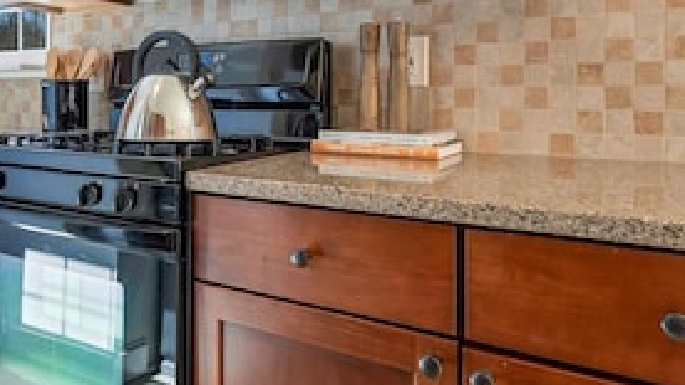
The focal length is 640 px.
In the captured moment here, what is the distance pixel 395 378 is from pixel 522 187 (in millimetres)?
357

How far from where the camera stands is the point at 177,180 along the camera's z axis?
3.76ft

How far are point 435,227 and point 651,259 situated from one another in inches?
10.2

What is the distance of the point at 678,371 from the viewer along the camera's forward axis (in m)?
0.87

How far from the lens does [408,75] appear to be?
64.0 inches

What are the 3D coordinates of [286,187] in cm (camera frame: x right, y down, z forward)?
(-10, -1, 105)

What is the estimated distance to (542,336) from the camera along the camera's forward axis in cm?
93

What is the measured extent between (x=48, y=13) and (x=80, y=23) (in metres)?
0.15

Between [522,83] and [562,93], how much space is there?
0.09 m

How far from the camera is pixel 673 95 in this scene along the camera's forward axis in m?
1.46

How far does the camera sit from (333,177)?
113cm

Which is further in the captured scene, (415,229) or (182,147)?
(182,147)

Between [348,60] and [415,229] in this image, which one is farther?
[348,60]

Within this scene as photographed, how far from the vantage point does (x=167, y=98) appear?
133 centimetres

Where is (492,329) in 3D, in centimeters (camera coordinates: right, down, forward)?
(19, 18, 96)

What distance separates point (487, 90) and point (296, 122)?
0.48 meters

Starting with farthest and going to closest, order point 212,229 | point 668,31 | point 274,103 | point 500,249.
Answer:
point 274,103 → point 668,31 → point 212,229 → point 500,249

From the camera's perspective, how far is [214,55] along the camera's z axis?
177cm

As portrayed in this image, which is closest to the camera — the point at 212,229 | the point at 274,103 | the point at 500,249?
the point at 500,249

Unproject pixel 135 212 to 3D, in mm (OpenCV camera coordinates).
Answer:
(-402, 38, 1190)

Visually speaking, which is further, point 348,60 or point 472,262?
point 348,60

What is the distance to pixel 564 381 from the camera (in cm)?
93

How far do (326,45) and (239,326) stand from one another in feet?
2.74
